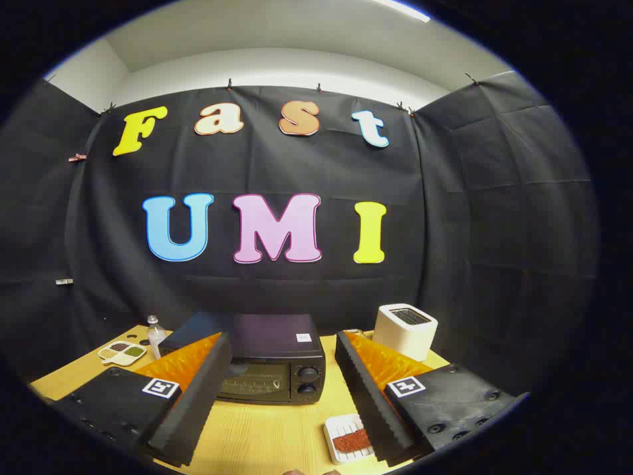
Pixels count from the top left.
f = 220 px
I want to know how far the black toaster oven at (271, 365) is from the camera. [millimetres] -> approximately 325 millimetres
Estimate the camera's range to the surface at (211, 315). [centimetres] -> approximately 49.7 centimetres
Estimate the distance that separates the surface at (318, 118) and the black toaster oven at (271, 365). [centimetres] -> approximately 112.8 centimetres
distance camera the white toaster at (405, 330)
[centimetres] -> approximately 48.9 centimetres
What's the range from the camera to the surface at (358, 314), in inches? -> approximately 36.3 inches
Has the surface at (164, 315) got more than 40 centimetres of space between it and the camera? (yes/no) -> yes
